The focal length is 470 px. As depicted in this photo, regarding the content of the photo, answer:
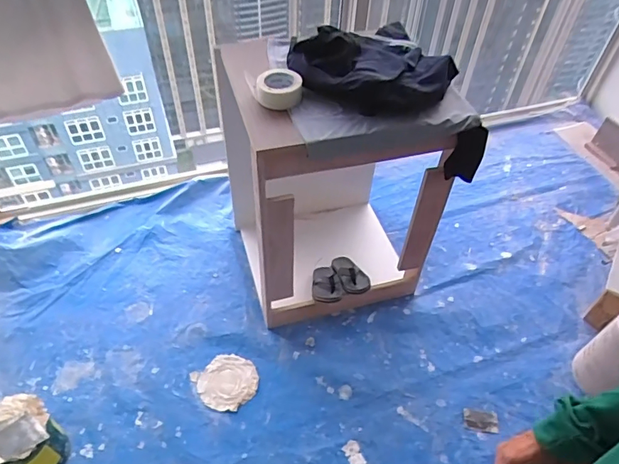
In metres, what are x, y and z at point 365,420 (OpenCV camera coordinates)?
(0.171, 0.574, 1.424)

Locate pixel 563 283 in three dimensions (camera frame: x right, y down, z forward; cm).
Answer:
(99.4, 20.3, 182.2)

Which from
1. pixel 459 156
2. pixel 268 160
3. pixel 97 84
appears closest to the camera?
pixel 268 160

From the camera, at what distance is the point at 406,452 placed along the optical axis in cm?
137.0

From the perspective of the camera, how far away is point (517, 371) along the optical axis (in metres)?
1.55

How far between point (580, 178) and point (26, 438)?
2423mm

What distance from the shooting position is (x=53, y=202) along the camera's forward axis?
77.93 inches

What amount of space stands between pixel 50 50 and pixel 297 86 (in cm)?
88.1

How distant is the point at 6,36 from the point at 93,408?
1155mm

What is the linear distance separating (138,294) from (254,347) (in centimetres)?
48.3

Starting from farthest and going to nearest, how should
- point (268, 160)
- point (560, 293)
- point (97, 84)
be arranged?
point (560, 293)
point (97, 84)
point (268, 160)

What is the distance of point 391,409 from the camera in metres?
1.45

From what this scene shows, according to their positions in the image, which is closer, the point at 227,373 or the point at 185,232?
the point at 227,373

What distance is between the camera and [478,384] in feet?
4.97

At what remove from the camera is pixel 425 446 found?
138.3 cm

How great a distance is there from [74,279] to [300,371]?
3.003ft

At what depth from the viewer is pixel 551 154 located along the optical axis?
94.55 inches

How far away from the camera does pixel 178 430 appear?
1.39 m

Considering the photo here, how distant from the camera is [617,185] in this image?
7.127 feet

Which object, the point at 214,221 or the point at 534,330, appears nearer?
the point at 534,330

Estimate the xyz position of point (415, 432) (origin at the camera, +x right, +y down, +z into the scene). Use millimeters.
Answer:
(321, 607, 1413)

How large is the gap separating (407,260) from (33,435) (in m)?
1.17
